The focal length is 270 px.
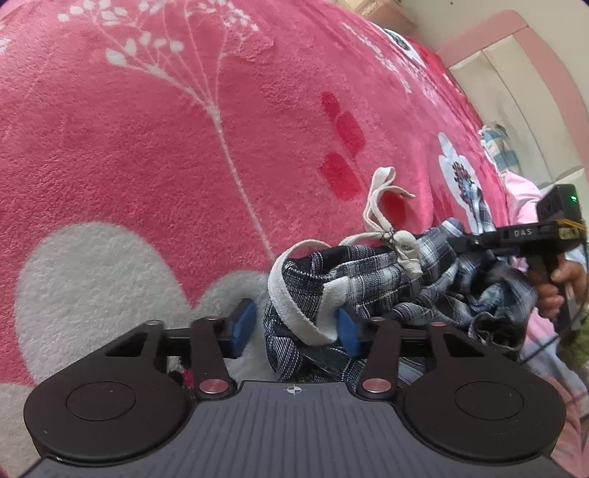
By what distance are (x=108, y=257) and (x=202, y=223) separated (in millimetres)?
55

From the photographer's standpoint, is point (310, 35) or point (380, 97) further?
point (380, 97)

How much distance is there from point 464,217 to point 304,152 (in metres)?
0.330

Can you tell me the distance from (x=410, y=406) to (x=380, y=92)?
1.301 ft

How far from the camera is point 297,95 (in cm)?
22.6

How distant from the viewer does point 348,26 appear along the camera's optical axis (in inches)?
15.10

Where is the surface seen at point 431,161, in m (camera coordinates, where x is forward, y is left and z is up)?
(0.376, -0.208, 0.124)

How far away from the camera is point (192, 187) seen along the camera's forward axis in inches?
5.69

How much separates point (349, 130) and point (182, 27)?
190 mm

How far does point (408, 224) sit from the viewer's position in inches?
10.73

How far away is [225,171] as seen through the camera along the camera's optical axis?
160mm

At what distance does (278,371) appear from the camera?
13.1 cm

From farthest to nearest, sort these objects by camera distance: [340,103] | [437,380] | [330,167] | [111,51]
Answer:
[340,103] > [330,167] > [111,51] > [437,380]

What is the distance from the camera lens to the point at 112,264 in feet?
0.354

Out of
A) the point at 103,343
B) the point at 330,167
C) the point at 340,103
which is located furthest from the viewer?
the point at 340,103

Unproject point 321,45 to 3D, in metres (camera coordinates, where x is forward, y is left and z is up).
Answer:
(0.290, -0.032, 0.254)

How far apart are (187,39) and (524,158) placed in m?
1.212

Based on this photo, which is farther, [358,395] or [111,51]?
[111,51]

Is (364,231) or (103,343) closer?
(103,343)

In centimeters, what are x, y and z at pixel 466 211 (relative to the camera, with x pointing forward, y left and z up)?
(40.9, -29.2, 5.2)

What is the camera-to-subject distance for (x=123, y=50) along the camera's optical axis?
0.423 ft

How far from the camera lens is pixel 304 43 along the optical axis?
0.266 metres

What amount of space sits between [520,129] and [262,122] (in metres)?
1.153
